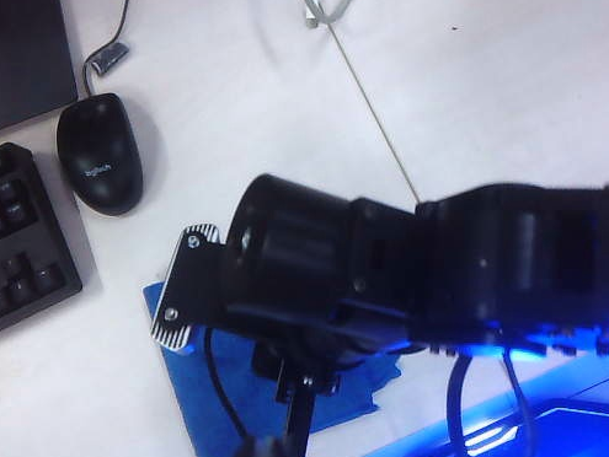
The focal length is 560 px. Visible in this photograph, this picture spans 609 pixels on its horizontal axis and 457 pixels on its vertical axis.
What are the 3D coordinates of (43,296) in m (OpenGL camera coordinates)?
(-0.205, -0.054, -0.447)

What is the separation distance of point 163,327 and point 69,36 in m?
0.354

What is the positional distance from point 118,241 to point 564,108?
0.393 m

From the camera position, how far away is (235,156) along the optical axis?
488 millimetres

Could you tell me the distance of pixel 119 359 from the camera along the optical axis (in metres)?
0.453

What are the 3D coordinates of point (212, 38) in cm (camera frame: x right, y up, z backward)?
(-8.6, 17.7, -52.0)

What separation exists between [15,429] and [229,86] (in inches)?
13.09

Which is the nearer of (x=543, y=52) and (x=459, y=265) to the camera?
(x=459, y=265)

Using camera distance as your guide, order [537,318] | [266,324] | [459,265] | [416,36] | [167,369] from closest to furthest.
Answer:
[537,318], [459,265], [266,324], [167,369], [416,36]

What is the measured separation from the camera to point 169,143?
497 mm

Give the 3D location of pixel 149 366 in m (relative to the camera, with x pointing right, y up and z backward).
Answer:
(-0.123, -0.110, -0.450)

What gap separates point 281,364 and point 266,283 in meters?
0.136

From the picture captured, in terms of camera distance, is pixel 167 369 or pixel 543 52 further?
pixel 543 52

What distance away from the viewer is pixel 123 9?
21.13 inches

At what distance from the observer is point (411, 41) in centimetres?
50.0

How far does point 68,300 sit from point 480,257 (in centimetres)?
37.8

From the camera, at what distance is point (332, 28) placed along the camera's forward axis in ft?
1.677

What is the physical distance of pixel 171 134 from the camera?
1.637 feet

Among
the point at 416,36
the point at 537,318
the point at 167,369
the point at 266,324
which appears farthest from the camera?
the point at 416,36

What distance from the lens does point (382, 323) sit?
23.7 cm

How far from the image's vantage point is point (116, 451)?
436mm

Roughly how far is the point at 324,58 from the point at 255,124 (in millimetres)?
88

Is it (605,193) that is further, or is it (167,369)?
(167,369)
